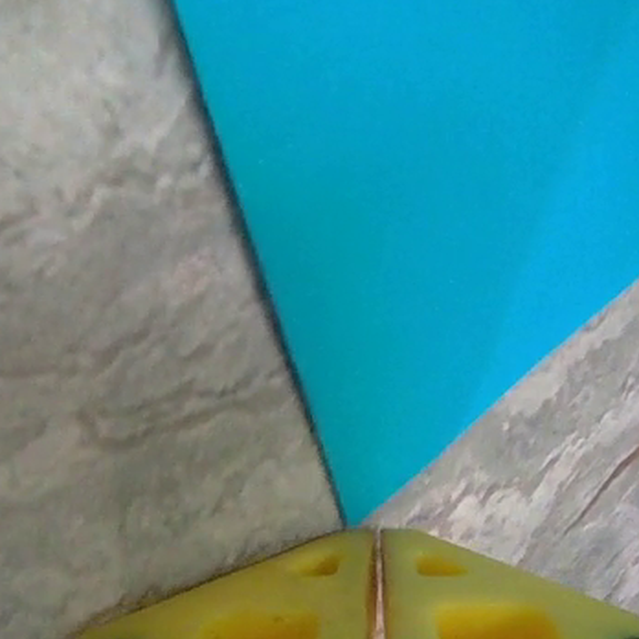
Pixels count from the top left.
You're looking through the wrist camera. How would you move to aim straight at the sheet at (502,133) in mm?

15mm right / 53mm up

what's the forward distance to the sheet at (502,133) from the fingertips along the approach axis
Answer in mm.

Approx. 16mm

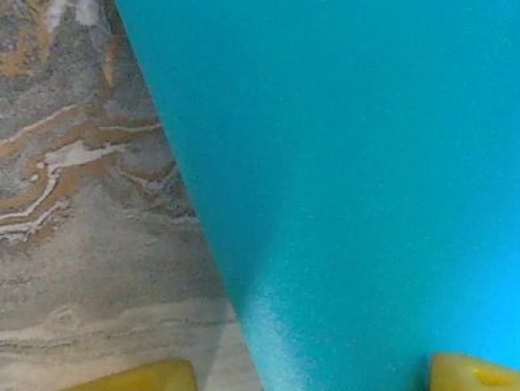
You're looking through the wrist camera. How would you move to aim straight at the paper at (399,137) in mm?

16mm right / 41mm up

what's the forward distance to the paper from the fingertips along the approach axis
Answer in mm.

Approx. 17mm

